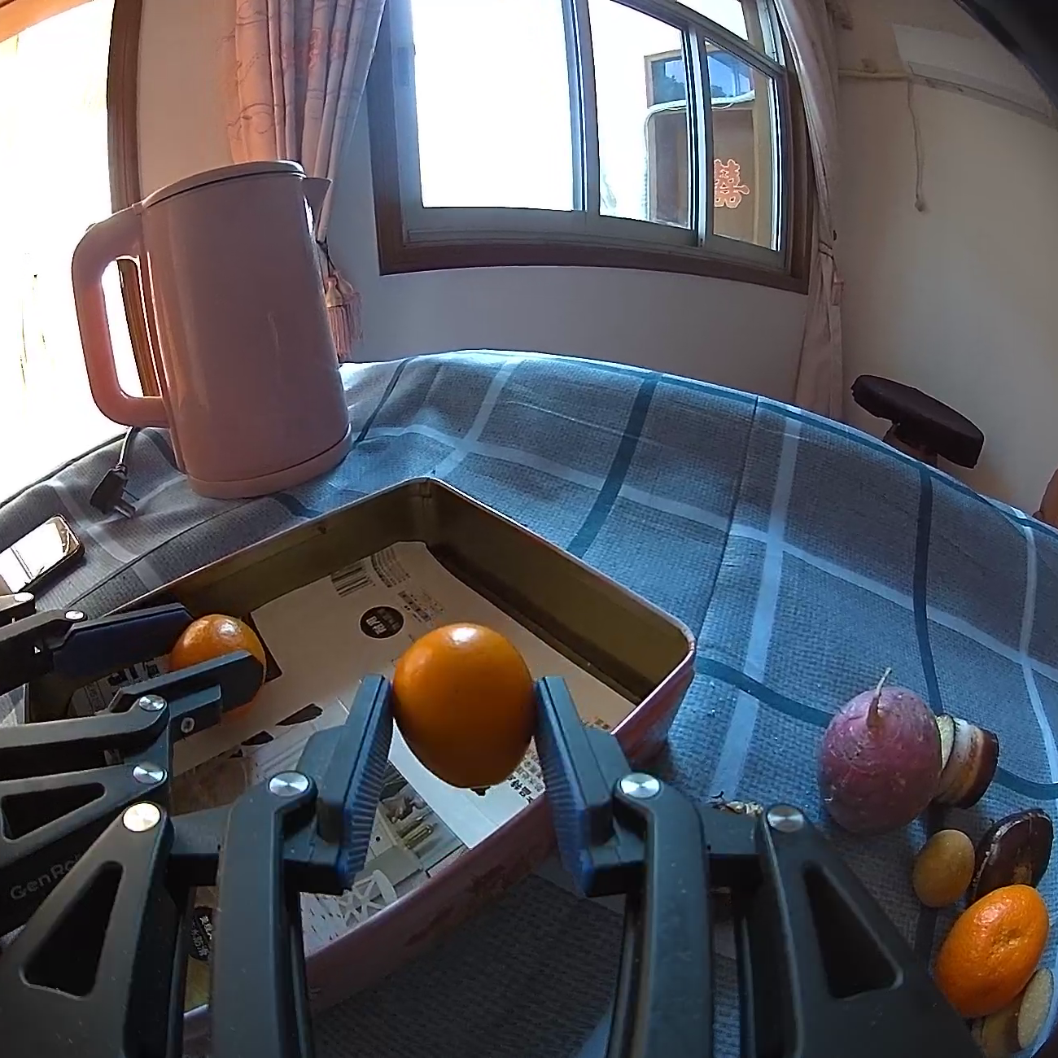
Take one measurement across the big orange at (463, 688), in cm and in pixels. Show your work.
Physical size ≈ 3.9 cm
Edge pixels: (461, 623), (466, 787)
Size in pixels = √((466 − 461)² + (787 − 623)²) = 164 px
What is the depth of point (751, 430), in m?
0.272
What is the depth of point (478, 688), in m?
0.107
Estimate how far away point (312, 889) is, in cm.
6.2
